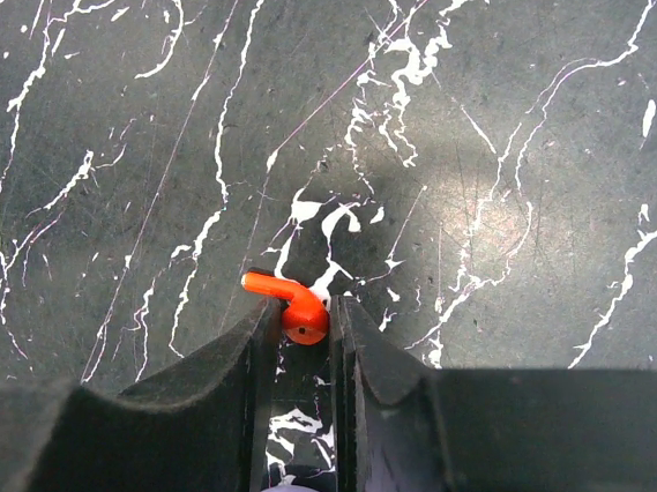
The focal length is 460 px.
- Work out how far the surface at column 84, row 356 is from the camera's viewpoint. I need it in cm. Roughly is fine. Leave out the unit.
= 17
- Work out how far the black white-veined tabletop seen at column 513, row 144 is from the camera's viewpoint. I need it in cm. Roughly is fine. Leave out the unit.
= 14
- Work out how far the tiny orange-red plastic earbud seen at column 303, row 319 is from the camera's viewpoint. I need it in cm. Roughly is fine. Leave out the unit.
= 15
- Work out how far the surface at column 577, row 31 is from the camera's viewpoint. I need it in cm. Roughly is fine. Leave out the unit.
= 13
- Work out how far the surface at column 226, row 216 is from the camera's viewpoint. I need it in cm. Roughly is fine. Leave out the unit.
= 15
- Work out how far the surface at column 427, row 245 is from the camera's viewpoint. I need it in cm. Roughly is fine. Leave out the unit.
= 15
